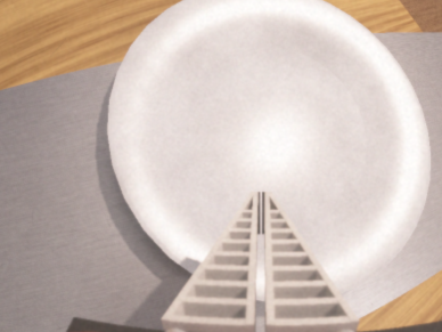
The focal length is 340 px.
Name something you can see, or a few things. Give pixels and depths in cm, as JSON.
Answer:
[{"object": "plate", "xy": [269, 127], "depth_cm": 22.4}]

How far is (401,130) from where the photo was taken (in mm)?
230

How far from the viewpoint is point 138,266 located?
190mm

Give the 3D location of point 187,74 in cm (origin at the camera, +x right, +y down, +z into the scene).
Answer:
(-2.3, -6.0, 22.1)

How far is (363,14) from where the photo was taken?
0.279 meters

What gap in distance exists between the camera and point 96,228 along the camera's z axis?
0.192 metres

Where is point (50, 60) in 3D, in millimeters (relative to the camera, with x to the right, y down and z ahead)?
(-122, -72, 215)

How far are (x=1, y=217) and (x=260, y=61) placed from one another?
0.204 metres

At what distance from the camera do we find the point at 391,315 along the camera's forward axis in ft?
0.671

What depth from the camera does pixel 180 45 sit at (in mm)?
219

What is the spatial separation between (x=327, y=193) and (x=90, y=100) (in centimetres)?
16.8

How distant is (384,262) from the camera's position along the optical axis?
191 millimetres

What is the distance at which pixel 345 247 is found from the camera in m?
0.200
